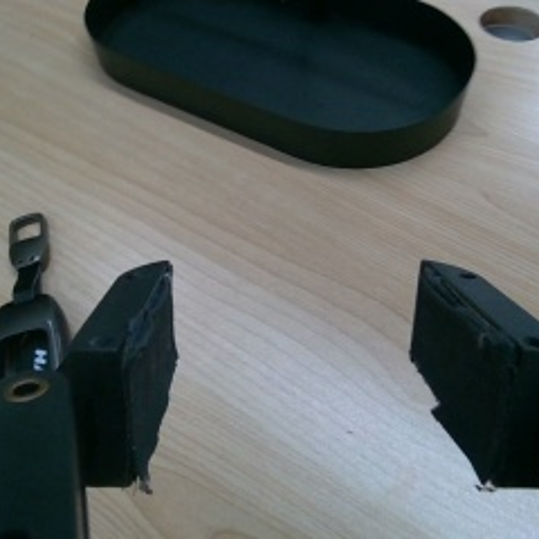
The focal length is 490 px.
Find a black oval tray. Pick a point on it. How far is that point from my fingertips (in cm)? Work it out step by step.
Where the fingertips would meet: pixel (291, 297), depth ~ 11.2 cm
Black oval tray: pixel (331, 79), depth ~ 35.0 cm
Ahead = object depth - fingertip depth = 35.0 - 11.2 = 23.8 cm
Right of the fingertips ~ 4.7 cm
Down from the fingertips ~ -14.3 cm
Straight-line distance = sqrt(ahead**2 + right**2 + down**2) = sqrt(23.8**2 + 4.7**2 + (-14.3)**2) = 28.2 cm
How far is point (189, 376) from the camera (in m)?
0.24
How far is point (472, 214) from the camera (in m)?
0.28
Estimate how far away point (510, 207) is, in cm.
27.8
